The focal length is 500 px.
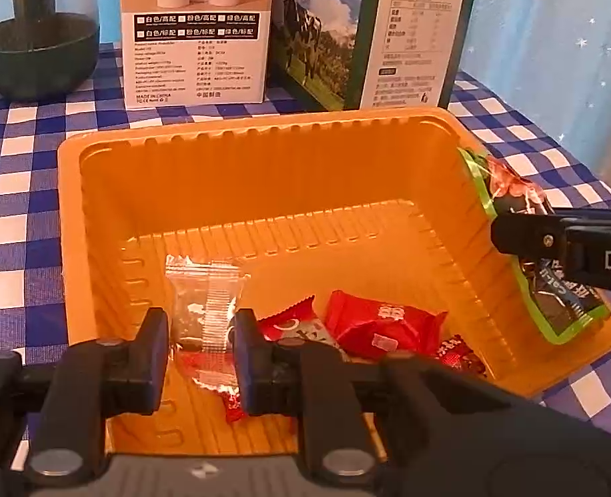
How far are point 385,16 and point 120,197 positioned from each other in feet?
0.83

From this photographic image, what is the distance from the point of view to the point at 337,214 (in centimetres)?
35.4

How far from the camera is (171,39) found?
39.5 cm

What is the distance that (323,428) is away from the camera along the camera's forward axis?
7.4 cm

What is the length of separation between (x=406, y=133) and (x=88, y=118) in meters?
0.27

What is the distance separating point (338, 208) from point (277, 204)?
1.91 inches

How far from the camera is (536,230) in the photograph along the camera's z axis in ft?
0.64

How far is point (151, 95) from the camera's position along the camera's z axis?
0.42 metres

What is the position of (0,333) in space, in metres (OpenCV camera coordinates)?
(-0.165, 0.051, 0.235)

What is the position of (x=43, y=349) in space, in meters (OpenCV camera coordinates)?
(-0.137, 0.057, 0.237)

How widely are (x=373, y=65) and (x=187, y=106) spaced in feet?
0.58

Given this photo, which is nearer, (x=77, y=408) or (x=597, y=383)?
(x=77, y=408)

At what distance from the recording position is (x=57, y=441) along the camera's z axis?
0.204 ft

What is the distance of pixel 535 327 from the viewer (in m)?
0.28

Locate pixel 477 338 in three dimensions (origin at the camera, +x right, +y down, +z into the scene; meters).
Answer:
(0.110, 0.058, 0.301)

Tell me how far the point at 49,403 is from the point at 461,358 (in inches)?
9.40

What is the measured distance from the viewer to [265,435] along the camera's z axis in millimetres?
232

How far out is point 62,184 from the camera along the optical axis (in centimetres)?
23.1

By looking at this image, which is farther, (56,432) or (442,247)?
(442,247)

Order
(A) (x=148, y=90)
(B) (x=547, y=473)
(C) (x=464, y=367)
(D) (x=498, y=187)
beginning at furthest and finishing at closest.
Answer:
(A) (x=148, y=90)
(C) (x=464, y=367)
(D) (x=498, y=187)
(B) (x=547, y=473)

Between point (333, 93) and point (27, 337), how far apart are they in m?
0.32

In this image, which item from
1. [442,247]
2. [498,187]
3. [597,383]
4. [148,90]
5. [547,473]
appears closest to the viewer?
[547,473]

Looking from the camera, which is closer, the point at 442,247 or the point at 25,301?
the point at 25,301
